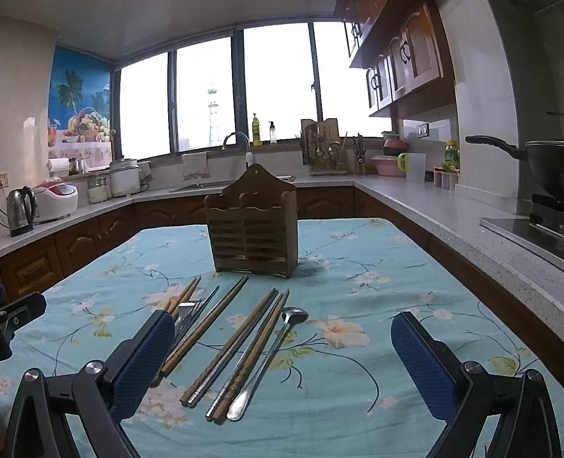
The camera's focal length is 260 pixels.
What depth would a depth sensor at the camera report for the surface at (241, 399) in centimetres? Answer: 18.6
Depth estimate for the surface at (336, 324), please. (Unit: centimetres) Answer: 28.5
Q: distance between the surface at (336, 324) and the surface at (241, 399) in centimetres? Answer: 14.3
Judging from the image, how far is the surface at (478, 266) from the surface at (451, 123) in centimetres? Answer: 119.3
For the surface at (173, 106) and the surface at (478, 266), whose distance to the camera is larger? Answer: surface at (173, 106)
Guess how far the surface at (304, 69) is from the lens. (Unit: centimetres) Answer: 192.6
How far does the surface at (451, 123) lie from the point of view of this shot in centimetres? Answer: 111.3
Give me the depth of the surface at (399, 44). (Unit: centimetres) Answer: 100.3
